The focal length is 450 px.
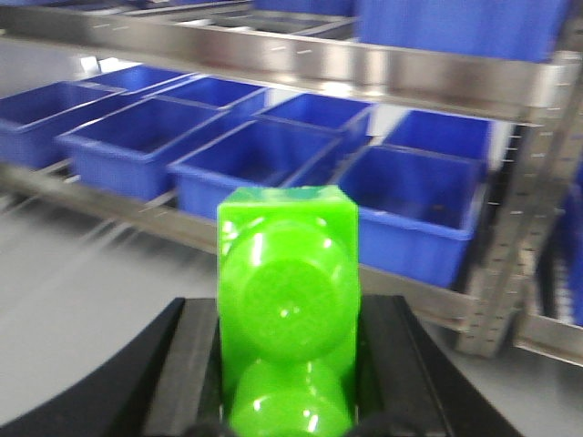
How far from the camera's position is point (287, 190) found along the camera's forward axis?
0.401 ft

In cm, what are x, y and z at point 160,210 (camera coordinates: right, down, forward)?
(-37.5, 4.0, 141.2)

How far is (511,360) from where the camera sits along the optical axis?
4.285 feet

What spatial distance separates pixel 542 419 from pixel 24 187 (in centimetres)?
185.1

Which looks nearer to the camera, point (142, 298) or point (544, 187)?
point (544, 187)

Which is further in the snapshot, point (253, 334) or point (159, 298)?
point (159, 298)

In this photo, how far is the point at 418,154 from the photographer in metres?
1.40

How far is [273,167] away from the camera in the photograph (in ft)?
5.67

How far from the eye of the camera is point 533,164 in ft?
2.55

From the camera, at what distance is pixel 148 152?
1816 mm

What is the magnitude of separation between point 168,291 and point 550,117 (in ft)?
4.08

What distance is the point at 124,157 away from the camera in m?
1.38

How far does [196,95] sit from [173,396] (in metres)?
2.08

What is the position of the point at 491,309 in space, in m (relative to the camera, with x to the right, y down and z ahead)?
(0.518, 0.273, 1.112)

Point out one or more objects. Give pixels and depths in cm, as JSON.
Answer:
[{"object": "bright green block", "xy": [287, 291], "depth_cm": 9.9}, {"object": "blue bin", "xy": [410, 250], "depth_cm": 108.2}]

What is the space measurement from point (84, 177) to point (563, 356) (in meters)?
1.51

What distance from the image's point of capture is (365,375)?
9.9cm
